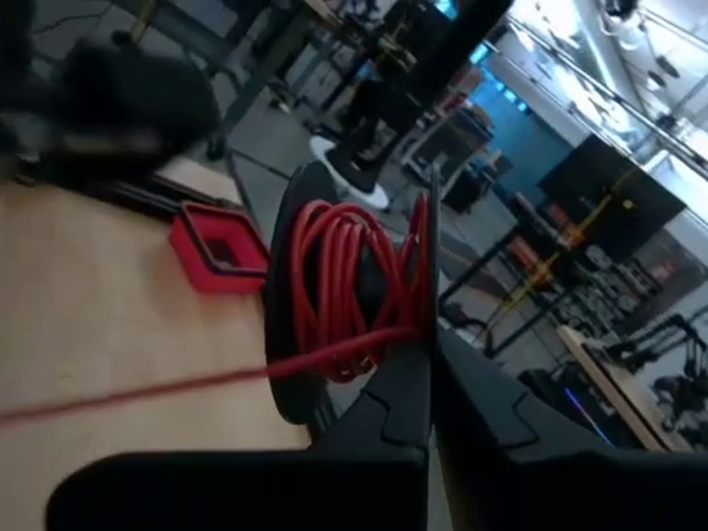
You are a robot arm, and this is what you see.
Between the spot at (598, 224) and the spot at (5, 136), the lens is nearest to the spot at (5, 136).
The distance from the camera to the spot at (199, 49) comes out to 8.7 feet.
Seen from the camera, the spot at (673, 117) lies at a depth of 13.8 feet.
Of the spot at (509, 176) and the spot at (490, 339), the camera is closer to the spot at (490, 339).
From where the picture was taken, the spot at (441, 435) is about 0.3 feet away.
